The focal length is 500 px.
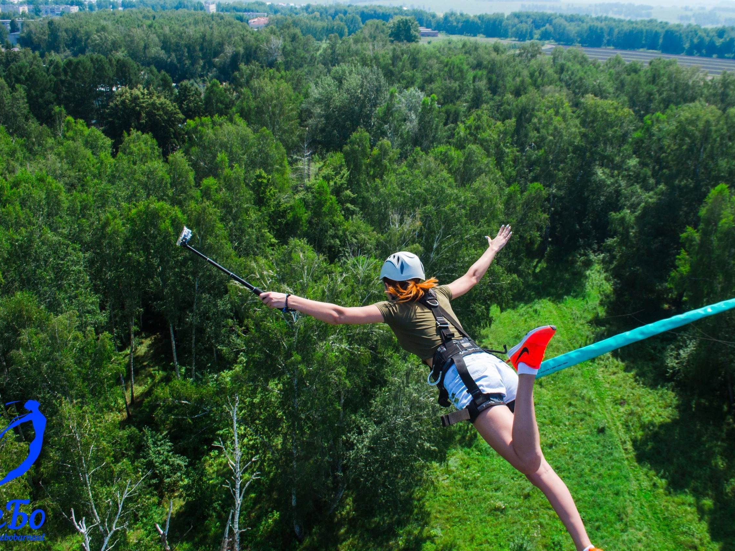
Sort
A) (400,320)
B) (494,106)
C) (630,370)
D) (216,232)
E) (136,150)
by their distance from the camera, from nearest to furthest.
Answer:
(400,320) < (216,232) < (630,370) < (136,150) < (494,106)

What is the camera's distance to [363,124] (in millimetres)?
57256

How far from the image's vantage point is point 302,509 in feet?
68.6

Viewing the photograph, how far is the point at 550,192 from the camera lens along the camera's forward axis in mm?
45466

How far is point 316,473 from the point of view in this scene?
63.8 ft

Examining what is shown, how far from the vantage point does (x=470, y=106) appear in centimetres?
6247

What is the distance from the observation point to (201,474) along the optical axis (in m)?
21.8

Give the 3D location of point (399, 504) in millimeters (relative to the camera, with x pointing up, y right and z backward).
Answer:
(-9679, 1349, -21004)

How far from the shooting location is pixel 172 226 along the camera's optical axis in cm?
2671

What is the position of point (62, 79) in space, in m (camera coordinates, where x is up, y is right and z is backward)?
(26.36, -40.89, -67.08)

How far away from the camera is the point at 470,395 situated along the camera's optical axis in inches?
248

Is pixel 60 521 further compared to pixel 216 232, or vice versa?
pixel 216 232

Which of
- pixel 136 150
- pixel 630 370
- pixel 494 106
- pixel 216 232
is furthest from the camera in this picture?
pixel 494 106

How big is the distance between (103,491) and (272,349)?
7.58m

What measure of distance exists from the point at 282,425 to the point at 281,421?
0.67 feet

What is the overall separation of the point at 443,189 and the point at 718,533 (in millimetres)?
21457

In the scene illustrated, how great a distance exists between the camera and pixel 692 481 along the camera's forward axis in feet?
80.7

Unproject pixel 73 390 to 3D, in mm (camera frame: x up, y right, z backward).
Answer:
(-4684, -12012, -20445)

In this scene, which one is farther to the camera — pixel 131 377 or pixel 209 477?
pixel 131 377

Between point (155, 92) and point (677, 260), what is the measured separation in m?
60.7

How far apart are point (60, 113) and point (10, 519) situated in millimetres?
54721

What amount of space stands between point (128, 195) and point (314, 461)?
2433 centimetres
